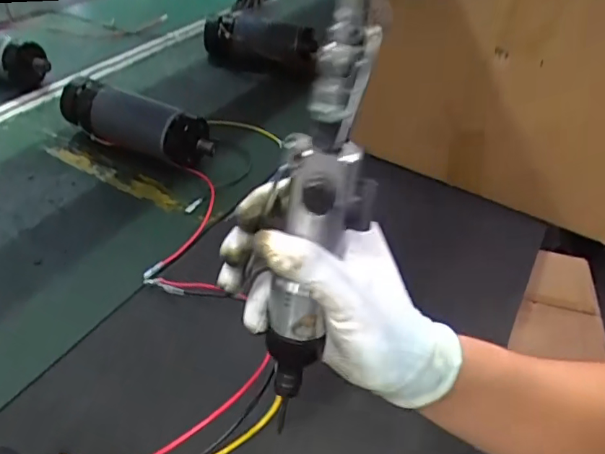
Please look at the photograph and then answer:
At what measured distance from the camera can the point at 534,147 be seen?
0.586 meters

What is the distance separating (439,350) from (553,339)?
98.9cm

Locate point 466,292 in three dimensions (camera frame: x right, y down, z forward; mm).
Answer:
(232, 93, 723)

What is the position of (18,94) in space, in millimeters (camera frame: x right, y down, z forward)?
(-503, -234, 902)

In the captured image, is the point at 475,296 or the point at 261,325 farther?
the point at 475,296

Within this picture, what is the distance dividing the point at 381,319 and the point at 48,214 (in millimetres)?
497

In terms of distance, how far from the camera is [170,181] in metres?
0.698

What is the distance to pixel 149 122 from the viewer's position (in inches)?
29.64

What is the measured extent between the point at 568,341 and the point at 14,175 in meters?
1.138

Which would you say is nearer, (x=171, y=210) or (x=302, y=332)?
(x=302, y=332)

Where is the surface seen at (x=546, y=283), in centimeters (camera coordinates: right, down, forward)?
(58.3, 13.5, 121.7)

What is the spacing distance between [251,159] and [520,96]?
0.395 meters

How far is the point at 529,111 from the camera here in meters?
0.528

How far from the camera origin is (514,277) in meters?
0.727

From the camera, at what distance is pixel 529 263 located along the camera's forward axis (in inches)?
28.47

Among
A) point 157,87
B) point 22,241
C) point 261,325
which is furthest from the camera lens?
point 157,87

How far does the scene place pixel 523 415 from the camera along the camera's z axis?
33.3 centimetres

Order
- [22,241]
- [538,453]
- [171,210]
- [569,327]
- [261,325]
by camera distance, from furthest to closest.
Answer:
[569,327], [171,210], [22,241], [538,453], [261,325]

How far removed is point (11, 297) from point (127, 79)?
531 millimetres

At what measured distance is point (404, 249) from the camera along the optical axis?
0.670 meters

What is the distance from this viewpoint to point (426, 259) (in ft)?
2.250

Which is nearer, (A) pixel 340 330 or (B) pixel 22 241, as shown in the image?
(A) pixel 340 330

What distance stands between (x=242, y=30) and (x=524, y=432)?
0.991 m
